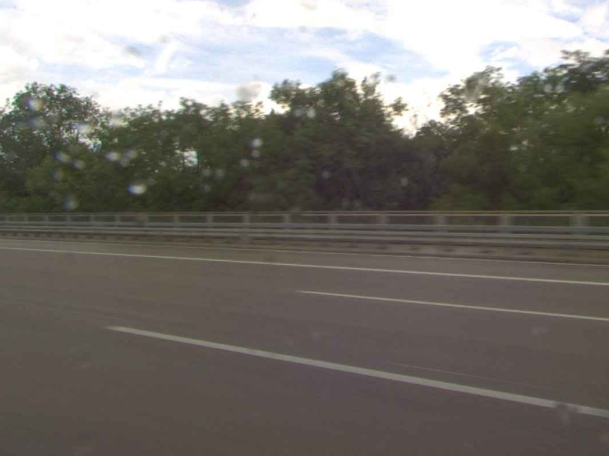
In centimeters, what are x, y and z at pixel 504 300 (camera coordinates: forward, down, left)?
(916, 117, -335)

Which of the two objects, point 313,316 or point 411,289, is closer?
point 313,316

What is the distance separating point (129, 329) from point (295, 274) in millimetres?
6393

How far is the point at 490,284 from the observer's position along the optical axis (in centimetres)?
1117

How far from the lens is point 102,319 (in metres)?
8.53

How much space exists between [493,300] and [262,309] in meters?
3.85

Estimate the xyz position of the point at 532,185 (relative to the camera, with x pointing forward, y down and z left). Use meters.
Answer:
(32.00, -2.43, -13.52)

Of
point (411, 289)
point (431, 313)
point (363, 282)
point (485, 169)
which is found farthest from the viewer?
point (485, 169)

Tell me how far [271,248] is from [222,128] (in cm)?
1088

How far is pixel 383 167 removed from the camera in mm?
36259

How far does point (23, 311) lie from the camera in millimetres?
9303

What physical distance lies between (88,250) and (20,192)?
36.4 metres

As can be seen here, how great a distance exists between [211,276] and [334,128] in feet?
81.1

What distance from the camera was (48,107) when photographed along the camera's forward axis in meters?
80.8

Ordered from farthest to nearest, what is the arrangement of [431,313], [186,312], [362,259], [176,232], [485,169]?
[485,169], [176,232], [362,259], [186,312], [431,313]

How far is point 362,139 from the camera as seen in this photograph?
33.4 metres

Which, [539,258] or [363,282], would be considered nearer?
[363,282]

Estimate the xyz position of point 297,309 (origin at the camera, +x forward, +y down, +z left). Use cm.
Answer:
(882, 120, 9)

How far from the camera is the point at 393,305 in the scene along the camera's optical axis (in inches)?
355

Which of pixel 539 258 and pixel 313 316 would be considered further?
pixel 539 258

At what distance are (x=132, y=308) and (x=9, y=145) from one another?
69365 millimetres

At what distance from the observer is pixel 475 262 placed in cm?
1559

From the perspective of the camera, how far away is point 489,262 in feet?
50.9
